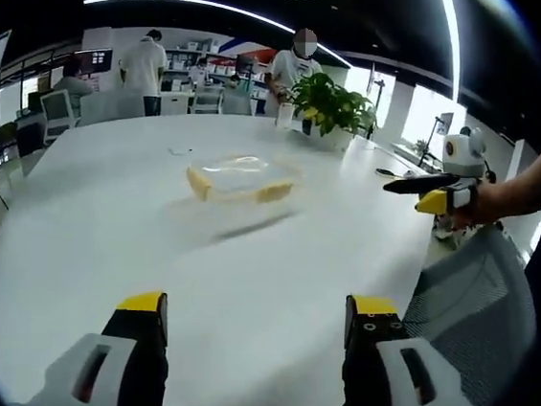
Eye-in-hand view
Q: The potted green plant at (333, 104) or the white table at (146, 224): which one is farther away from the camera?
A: the potted green plant
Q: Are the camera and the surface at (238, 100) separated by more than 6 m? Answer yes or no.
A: no
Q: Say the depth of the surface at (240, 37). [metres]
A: 4.660 m
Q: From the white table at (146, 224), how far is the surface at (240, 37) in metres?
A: 6.787 m
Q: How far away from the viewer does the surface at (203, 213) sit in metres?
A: 0.305 m
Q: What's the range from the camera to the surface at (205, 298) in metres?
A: 0.186 m
